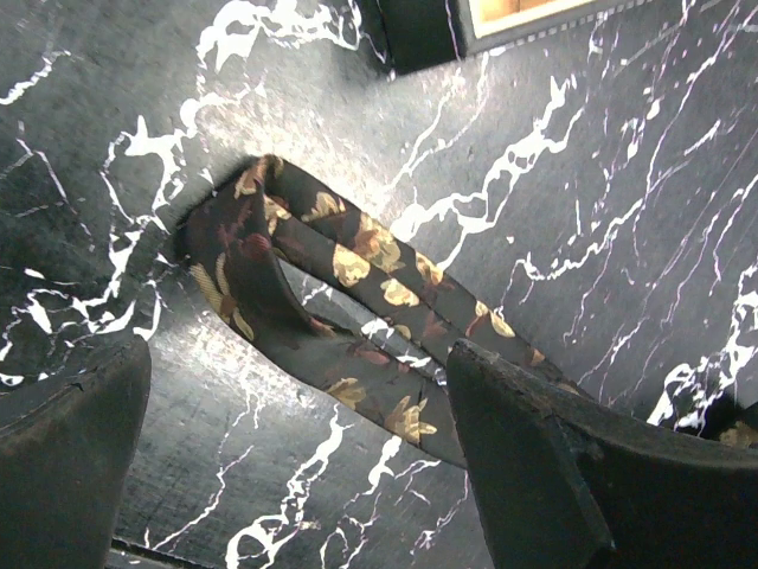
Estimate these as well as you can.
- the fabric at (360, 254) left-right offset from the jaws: right 1.0 in
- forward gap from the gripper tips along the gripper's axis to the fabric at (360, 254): 2.7 in
